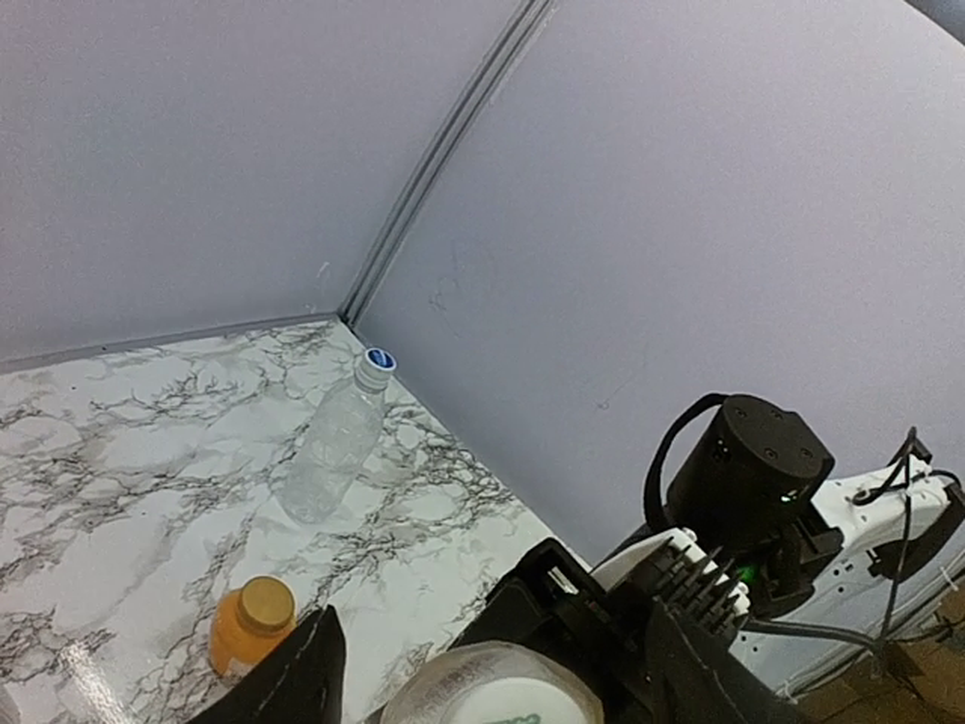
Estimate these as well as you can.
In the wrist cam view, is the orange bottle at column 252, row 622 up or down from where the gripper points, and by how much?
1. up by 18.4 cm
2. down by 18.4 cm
2
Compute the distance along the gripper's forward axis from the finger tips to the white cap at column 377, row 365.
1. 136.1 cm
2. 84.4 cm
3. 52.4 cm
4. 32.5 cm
4
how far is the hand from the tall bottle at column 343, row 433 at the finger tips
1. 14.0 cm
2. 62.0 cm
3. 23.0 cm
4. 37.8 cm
4
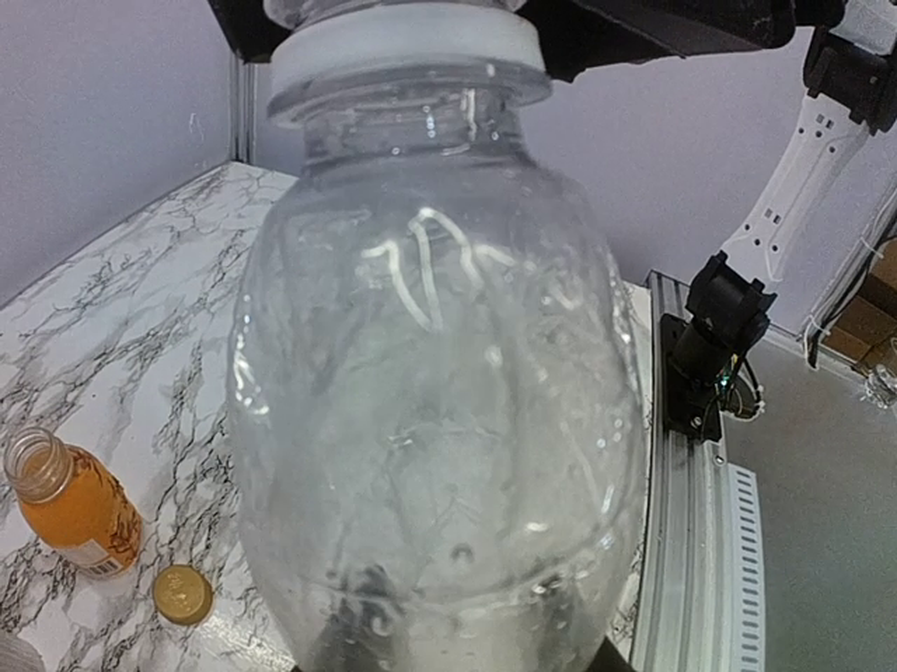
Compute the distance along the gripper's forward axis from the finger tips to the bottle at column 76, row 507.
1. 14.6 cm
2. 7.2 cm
2
